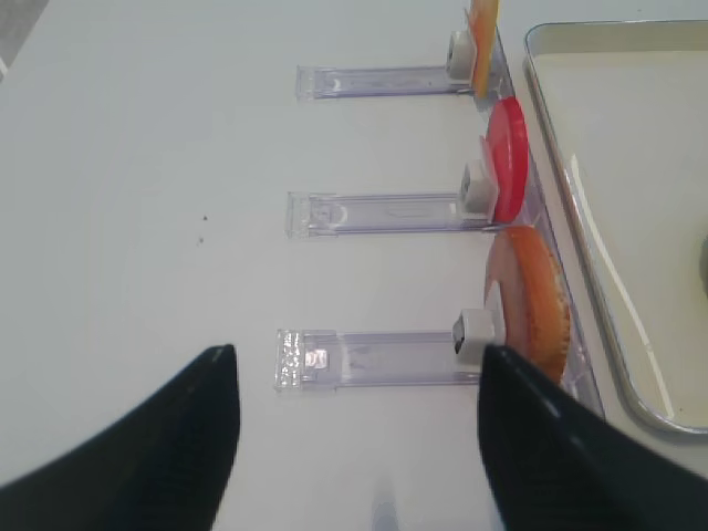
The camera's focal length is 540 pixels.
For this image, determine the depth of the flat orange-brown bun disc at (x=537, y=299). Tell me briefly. Roughly 24.2 cm.
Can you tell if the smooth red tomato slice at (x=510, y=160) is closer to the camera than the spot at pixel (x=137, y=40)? Yes
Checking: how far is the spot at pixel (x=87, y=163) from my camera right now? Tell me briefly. Approximately 46.2 cm.
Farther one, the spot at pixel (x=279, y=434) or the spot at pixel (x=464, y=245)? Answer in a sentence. The spot at pixel (x=464, y=245) is farther.
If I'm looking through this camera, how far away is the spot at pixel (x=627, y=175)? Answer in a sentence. The spot at pixel (x=627, y=175) sits about 40.3 cm away.
